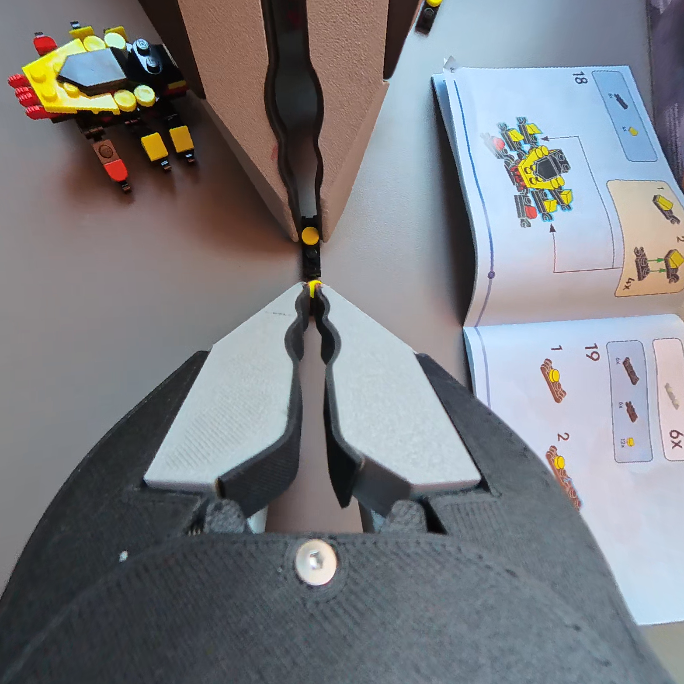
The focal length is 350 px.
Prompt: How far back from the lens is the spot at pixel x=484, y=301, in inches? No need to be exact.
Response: 6 in

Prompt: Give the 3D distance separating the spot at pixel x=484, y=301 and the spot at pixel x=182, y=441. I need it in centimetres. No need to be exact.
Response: 13 cm

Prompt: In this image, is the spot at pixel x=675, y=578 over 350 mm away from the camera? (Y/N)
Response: N

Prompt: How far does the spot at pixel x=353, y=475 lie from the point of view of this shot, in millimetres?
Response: 73 mm

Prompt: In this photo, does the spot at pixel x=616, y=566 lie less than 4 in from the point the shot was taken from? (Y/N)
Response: N

